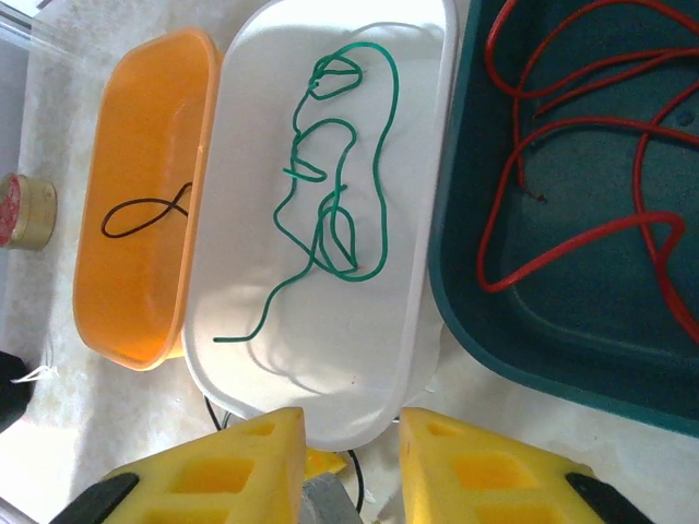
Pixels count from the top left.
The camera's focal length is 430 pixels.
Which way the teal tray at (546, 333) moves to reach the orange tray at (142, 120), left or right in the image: left.
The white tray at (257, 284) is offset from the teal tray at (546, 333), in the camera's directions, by 6.4 in to the left, 0.8 in up and 4.2 in forward.
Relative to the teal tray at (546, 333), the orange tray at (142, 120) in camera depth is farther.
